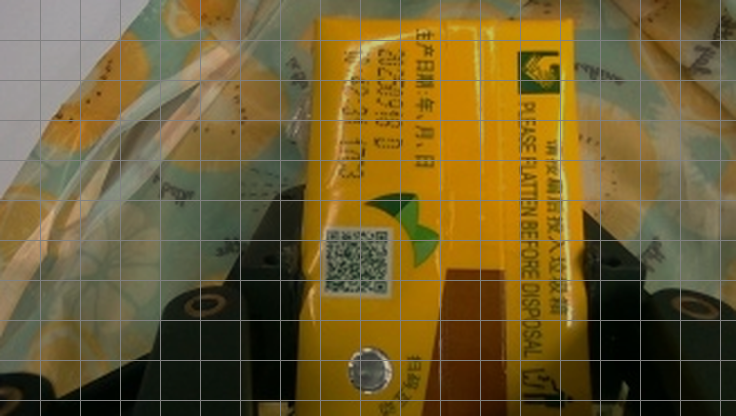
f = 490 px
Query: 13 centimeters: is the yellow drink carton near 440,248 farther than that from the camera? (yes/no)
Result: no
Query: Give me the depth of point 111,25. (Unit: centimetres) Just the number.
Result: 19.9
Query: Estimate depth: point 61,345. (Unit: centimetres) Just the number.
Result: 13.2
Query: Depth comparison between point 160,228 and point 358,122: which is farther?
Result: point 160,228
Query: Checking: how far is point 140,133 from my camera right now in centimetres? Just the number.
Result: 15.7
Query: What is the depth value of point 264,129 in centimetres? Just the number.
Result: 16.4
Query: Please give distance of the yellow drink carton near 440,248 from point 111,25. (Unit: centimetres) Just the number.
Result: 19.5
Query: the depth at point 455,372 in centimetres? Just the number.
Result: 6.1
